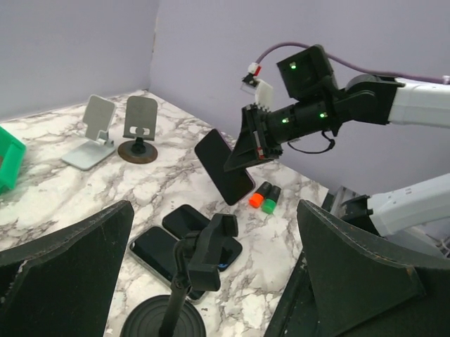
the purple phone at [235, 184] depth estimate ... 524mm
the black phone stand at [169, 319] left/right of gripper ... Left
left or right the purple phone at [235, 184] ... Right
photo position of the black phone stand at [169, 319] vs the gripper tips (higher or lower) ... Lower
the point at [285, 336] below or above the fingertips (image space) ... Below
